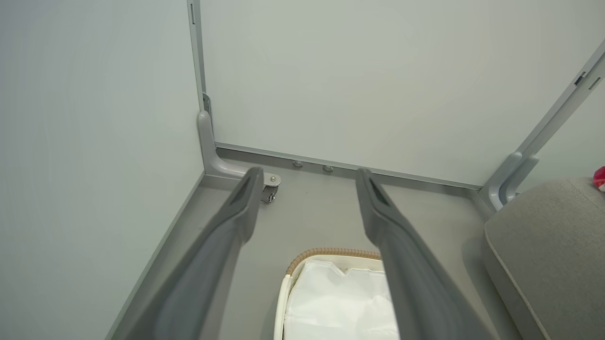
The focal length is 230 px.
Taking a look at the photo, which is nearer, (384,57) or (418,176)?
(384,57)

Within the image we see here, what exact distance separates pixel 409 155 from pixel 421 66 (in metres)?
0.276

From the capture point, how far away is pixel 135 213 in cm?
35.5

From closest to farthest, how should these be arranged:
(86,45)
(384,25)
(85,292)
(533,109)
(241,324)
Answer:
(86,45)
(85,292)
(241,324)
(384,25)
(533,109)

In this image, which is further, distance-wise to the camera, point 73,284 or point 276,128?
point 276,128

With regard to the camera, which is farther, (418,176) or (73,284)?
(418,176)

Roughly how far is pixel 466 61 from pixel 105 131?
72.9 centimetres

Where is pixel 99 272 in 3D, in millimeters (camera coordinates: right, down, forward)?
(-276, 151, 295)

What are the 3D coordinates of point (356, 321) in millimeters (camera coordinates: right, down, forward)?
(100, 304, 426)

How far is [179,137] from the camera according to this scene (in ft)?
1.491

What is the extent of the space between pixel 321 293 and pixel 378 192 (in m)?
0.414

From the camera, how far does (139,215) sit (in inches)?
14.38

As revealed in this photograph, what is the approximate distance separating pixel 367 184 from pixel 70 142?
11.83 inches

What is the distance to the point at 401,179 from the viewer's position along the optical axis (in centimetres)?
87.4

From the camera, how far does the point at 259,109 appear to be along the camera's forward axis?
651mm

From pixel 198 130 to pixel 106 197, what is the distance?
0.276 meters

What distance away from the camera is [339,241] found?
620 millimetres

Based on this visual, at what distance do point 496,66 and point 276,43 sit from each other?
1.783ft

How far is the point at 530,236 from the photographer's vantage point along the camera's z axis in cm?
45.9

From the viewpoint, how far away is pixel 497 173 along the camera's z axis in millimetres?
745

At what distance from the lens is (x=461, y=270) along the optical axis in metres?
0.608

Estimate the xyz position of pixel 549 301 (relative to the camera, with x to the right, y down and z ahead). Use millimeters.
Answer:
(461, 264, 398)

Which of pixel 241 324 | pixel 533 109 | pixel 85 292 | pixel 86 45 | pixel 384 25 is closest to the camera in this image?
pixel 86 45
